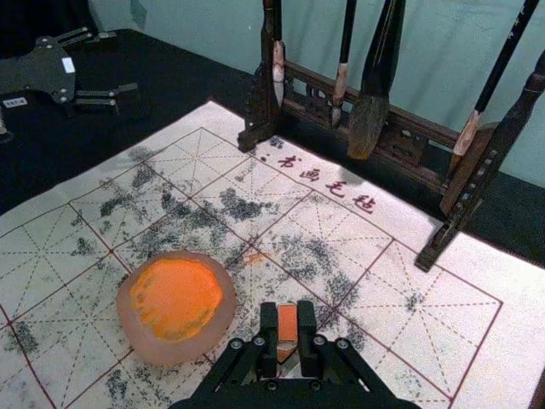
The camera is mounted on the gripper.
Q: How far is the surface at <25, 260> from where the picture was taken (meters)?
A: 0.327
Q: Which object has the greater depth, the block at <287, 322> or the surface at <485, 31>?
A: surface at <485, 31>
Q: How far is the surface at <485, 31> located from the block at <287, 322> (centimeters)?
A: 34.2
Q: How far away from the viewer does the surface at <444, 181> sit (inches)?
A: 11.6
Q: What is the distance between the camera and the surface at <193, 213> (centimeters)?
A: 36.3
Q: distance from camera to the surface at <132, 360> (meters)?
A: 0.262
